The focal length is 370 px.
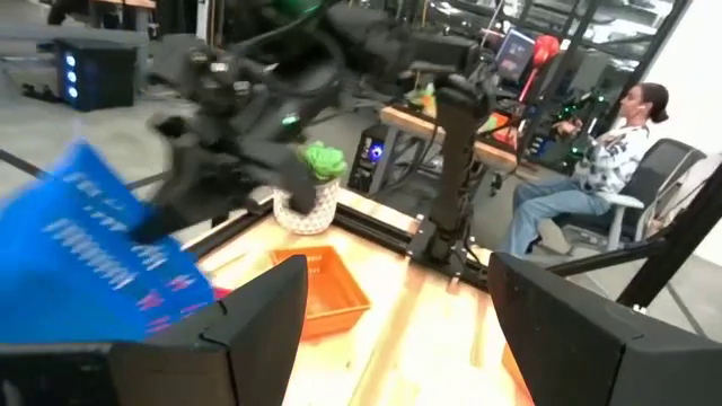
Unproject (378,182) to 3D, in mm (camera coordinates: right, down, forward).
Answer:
(111, -200, 2921)

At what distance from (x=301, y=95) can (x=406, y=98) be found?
8.016 feet

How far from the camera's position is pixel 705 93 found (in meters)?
3.195

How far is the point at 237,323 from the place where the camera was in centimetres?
6.5

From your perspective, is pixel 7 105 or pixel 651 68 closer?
pixel 7 105

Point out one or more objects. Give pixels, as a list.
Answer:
- person [597, 169]

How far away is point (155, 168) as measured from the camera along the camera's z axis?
280.1 centimetres

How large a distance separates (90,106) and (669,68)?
211.33 inches

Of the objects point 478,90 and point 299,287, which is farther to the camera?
point 478,90

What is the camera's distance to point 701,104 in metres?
3.231

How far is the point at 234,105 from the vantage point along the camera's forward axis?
238mm

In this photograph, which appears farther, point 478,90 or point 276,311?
point 478,90

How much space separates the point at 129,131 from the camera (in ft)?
10.543

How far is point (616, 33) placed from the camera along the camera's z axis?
11.149ft

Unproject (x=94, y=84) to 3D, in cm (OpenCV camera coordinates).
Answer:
(-248.7, -113.4, 332.3)

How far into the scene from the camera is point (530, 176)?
7.699 feet

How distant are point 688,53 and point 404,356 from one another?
4.201 metres

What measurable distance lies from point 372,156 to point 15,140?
105.53 inches
